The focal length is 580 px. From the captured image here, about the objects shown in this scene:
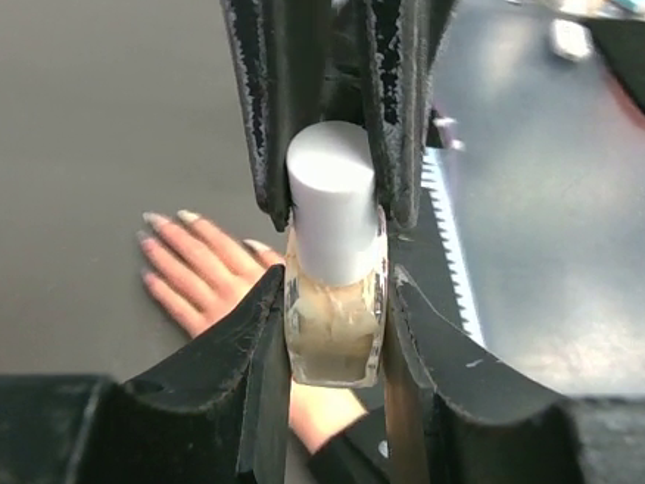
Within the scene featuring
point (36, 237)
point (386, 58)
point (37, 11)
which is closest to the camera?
point (386, 58)

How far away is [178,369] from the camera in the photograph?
0.08 meters

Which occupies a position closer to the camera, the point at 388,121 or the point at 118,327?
the point at 388,121

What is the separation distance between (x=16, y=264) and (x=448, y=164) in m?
0.38

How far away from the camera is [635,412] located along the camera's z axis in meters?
0.03

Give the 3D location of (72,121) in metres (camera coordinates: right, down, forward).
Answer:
(-0.208, -0.101, 0.475)

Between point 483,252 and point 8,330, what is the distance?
0.38 metres

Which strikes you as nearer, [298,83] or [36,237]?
[298,83]

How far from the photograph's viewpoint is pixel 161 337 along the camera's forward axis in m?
0.41

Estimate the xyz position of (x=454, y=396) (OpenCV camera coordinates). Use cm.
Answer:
(1.6, 1.9, 7.2)

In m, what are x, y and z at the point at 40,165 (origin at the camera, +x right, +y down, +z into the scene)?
(-0.220, -0.060, 0.448)

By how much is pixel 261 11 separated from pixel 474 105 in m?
0.57

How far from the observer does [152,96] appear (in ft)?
1.68

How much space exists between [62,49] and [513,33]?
0.52 metres

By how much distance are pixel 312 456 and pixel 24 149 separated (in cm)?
32.0

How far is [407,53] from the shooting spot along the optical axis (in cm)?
7.9

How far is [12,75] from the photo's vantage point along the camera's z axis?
0.48 m

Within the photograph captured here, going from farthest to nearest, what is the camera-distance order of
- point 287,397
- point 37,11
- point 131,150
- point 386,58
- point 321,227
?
1. point 37,11
2. point 131,150
3. point 287,397
4. point 321,227
5. point 386,58

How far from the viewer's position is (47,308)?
39.5 cm

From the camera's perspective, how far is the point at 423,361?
0.09 meters

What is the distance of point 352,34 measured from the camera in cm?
8.6

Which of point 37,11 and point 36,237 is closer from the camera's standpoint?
point 36,237
